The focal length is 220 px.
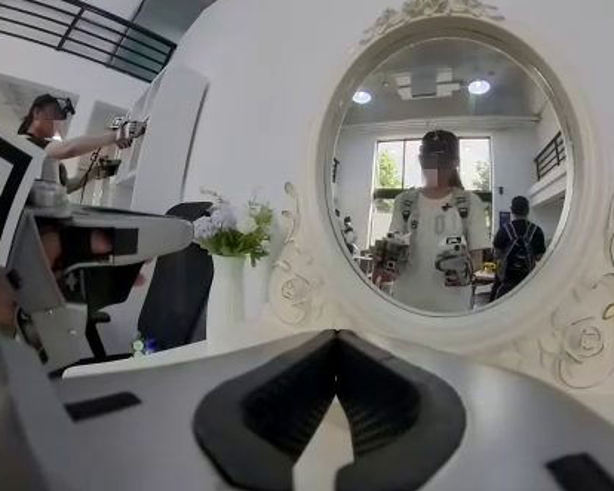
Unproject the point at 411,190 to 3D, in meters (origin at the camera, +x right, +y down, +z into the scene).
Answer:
(0.182, -0.095, 0.355)

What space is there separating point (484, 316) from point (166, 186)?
1.33 meters

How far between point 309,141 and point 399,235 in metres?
0.27

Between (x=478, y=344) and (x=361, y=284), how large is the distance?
210 millimetres

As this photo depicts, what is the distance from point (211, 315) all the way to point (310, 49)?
733 millimetres

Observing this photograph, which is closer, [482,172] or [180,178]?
[482,172]

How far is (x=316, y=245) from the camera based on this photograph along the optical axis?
1.397 feet

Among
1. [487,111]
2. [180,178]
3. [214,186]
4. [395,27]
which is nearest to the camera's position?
[487,111]

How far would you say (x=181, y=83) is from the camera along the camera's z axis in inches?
38.37

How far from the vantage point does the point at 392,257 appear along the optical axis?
37.1cm

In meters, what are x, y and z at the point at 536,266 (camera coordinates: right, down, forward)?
(0.331, 0.040, 0.229)

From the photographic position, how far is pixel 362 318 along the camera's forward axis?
36.4 centimetres

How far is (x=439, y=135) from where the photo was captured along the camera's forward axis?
32.2 centimetres

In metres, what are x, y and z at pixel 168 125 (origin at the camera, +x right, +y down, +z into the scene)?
(-0.738, -0.598, 0.993)

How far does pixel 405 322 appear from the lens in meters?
0.32

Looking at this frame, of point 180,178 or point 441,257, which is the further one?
point 180,178

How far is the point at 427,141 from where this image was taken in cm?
33.6

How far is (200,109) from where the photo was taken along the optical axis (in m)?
1.06

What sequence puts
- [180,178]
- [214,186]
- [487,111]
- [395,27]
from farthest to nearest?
[180,178] > [214,186] > [395,27] > [487,111]

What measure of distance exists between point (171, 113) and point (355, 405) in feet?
4.54

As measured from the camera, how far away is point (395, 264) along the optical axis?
0.37 m

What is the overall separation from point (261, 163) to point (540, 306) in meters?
0.66

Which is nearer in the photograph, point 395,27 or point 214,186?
point 395,27
